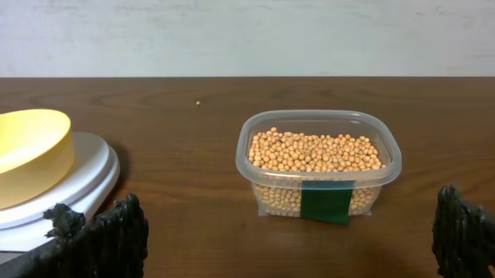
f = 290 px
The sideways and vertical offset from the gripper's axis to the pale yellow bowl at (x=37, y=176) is 22.3cm to the left and 8.2cm down.
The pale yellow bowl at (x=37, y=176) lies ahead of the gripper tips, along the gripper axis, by 14.1cm.
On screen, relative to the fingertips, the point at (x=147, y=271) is lower.
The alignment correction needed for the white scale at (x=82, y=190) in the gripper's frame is 20.1cm to the left and 11.2cm down.
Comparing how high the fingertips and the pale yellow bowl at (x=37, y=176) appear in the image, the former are lower.
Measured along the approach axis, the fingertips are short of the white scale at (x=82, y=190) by 15.9cm.
